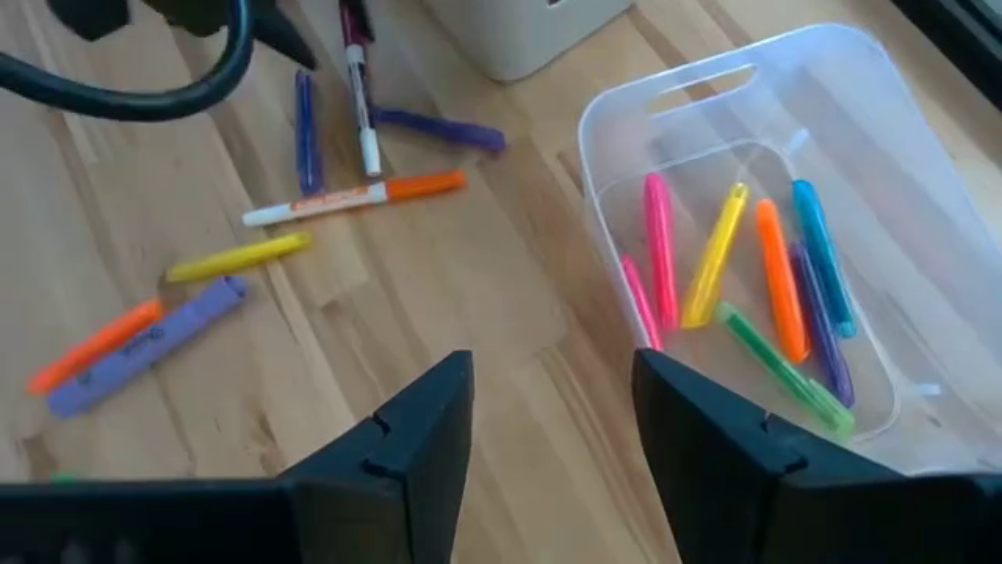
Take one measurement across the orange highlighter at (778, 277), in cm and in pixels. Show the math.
Actual size ≈ 8.7 cm
Opposite edges: (761, 202), (798, 360)
Size in the image = √((798 - 761)² + (360 - 202)²) = 162 px
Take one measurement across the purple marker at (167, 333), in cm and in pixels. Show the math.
Actual size ≈ 12.4 cm
Opposite edges: (53, 411), (244, 282)
Size in the image = √((244 - 53)² + (411 - 282)²) = 230 px
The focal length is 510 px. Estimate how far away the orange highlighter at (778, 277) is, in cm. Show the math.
Depth = focal length · actual size / size in the image = 510 · 8.7 / 162 = 27.4 cm
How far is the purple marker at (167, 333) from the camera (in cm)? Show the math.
Depth = focal length · actual size / size in the image = 510 · 12.4 / 230 = 27.5 cm
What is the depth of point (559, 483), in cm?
26.4
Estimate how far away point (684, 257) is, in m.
0.28
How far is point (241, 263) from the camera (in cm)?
30.3
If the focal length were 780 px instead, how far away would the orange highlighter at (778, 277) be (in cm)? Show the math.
Depth = focal length · actual size / size in the image = 780 · 8.7 / 162 = 41.9 cm
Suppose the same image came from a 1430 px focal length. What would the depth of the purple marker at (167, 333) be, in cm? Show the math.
Depth = focal length · actual size / size in the image = 1430 · 12.4 / 230 = 77.1 cm
